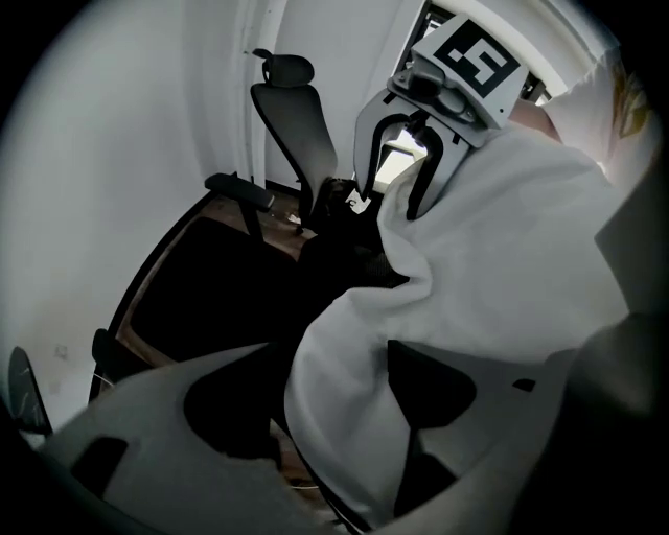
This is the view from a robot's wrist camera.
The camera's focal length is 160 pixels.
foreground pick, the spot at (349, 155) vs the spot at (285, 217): the spot at (349, 155)
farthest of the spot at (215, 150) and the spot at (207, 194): the spot at (207, 194)
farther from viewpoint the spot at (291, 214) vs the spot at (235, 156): the spot at (291, 214)
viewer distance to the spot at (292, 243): 129 centimeters
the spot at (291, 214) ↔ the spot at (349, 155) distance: 74 centimeters
